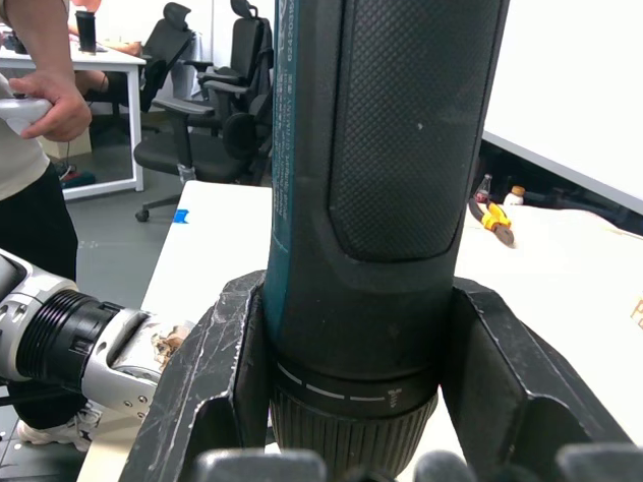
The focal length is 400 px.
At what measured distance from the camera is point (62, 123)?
542 millimetres

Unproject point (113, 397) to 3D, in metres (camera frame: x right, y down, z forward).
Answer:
(-0.118, 0.089, 0.226)

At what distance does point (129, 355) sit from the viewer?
0.225 m

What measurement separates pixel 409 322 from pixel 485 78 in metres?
0.042

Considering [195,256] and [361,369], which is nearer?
[361,369]

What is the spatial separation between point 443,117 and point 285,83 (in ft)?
0.082

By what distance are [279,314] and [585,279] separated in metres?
0.599

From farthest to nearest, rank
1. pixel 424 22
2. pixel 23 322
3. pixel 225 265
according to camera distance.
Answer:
pixel 225 265
pixel 23 322
pixel 424 22

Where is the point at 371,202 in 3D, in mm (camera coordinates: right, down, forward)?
(8, -6, 62)

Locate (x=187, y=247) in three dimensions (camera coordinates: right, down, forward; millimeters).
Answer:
(-158, 8, 474)

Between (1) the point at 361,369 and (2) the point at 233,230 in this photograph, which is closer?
(1) the point at 361,369

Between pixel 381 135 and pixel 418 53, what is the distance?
0.041 ft

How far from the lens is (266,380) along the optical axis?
80 millimetres

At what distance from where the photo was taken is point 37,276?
24.8 cm

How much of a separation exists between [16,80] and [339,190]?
64.5 centimetres

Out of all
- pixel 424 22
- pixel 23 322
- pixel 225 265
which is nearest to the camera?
pixel 424 22

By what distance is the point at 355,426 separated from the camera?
0.076 m

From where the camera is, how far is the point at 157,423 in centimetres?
5.6

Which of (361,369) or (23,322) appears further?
(23,322)

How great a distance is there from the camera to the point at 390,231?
64 mm

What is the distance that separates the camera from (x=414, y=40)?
55mm

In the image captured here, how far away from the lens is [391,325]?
2.75 inches

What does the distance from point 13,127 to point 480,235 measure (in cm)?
67.9
